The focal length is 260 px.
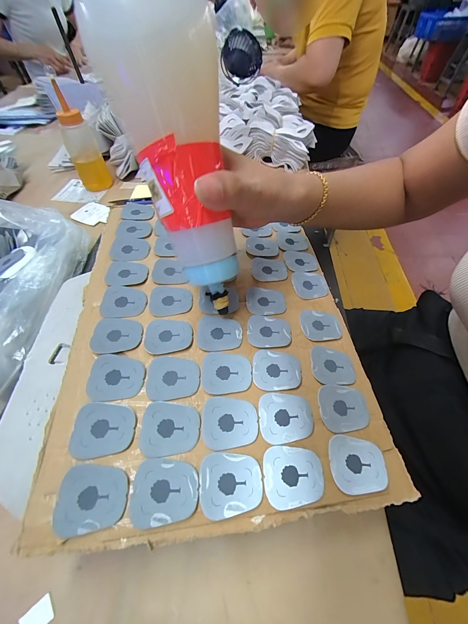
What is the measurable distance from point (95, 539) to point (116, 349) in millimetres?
116

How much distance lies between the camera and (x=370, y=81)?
860 millimetres

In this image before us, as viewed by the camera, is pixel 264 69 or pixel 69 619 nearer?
pixel 69 619

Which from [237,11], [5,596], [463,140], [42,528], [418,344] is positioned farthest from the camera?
[237,11]

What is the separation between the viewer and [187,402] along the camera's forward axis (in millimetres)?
188

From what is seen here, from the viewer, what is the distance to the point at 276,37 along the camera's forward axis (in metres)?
1.299

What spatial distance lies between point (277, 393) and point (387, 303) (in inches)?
55.20

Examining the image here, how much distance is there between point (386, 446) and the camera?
0.618ft

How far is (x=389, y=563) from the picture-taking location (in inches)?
6.78

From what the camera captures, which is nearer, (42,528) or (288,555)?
(42,528)

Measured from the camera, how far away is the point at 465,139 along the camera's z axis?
0.736 ft

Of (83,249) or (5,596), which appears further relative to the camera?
(83,249)

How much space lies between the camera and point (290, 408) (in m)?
0.190

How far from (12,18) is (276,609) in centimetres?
185.6

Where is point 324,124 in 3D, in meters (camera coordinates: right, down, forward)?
(0.328, -0.682, 0.940)

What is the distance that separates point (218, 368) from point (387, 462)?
13.7 centimetres

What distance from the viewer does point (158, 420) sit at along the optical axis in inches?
6.95

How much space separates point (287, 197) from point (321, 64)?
81.2 centimetres

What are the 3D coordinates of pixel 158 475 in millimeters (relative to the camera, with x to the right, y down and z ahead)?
(-47, 101, 160)

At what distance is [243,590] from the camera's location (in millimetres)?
167

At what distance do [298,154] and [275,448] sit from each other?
0.489m

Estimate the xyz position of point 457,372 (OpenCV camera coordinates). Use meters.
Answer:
(0.240, 0.065, 0.276)

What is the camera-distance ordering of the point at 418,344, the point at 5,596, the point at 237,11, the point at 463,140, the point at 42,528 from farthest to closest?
the point at 237,11, the point at 418,344, the point at 463,140, the point at 5,596, the point at 42,528
